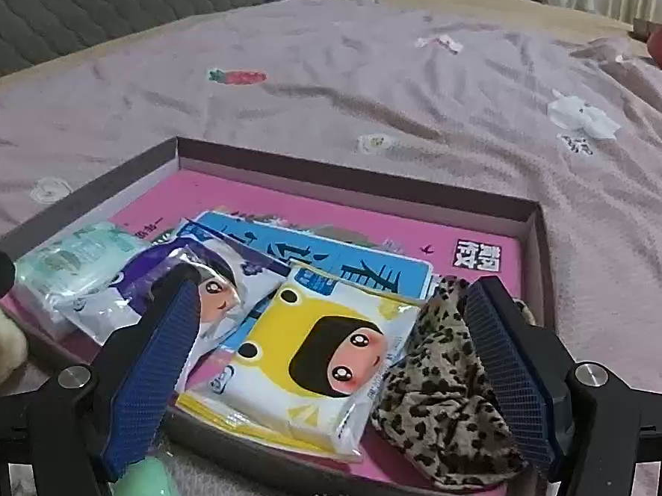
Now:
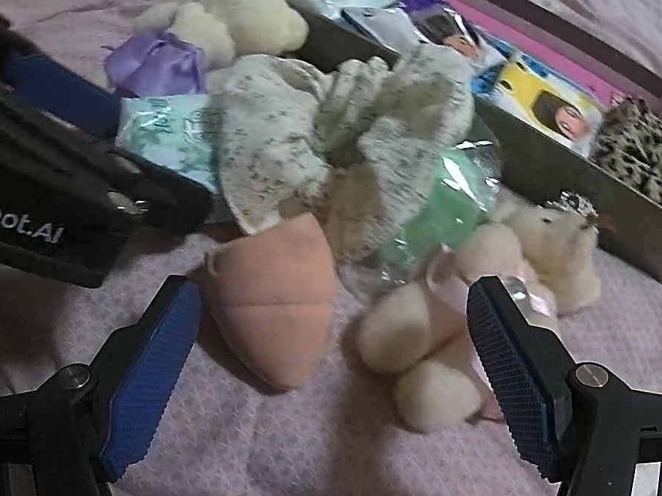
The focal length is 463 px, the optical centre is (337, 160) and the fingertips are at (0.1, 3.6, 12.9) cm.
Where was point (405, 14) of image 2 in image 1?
[119, 295]
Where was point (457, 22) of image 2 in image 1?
[202, 266]
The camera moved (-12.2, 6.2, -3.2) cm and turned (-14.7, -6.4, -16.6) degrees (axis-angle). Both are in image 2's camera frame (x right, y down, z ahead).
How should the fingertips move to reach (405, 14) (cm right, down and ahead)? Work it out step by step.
In image 1: (119, 295)
Lens distortion: too large to triangulate
Depth by eye ≈ 24.0 cm
Right of the camera ≈ 3.7 cm
Down from the camera ≈ -7.9 cm
Offset = (right, down, depth) − fingertips = (3.7, -7.9, 24.0) − (0.1, 3.6, 12.9) = (3.6, -11.5, 11.1) cm
Between the fingers? no
